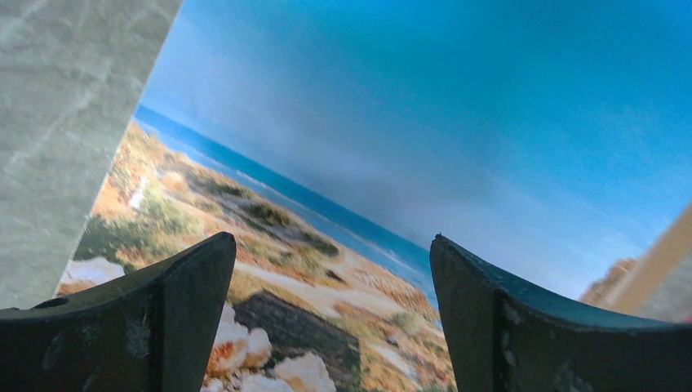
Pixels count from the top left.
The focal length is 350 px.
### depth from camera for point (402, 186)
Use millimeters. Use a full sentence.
The distance from the camera to point (402, 186) is 194 mm.

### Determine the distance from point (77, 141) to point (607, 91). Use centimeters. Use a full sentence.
Measured in 3D, the distance from point (77, 141) to point (607, 91) is 27.2 cm.

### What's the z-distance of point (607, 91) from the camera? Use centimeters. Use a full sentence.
In camera coordinates, point (607, 91) has a depth of 18.9 cm.

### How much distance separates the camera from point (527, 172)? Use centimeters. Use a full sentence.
Measured from the camera, point (527, 172) is 20.0 cm away.

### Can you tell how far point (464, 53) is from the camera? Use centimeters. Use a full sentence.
Seen from the camera, point (464, 53) lies at a depth of 17.2 cm.

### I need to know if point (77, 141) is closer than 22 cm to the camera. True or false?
true

